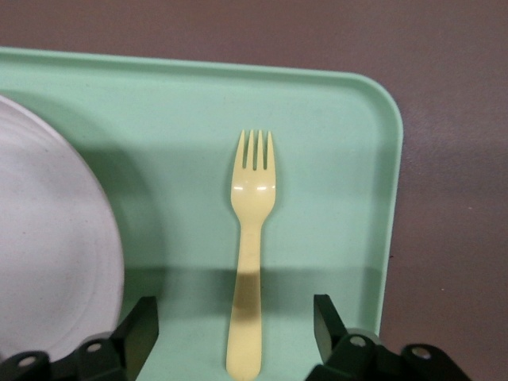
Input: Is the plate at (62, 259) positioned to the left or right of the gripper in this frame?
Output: Left.
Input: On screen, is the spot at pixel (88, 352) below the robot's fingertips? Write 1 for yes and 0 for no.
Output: 1.
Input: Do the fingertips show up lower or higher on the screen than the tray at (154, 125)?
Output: Lower.
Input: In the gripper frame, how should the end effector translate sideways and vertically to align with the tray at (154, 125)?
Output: Left by 4.8 cm and up by 9.6 cm.
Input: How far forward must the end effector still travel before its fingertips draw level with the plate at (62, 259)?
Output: 2.5 cm.
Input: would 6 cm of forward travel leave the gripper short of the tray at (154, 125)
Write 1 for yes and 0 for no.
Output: 0
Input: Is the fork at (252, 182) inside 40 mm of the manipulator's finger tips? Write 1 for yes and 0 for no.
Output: 0
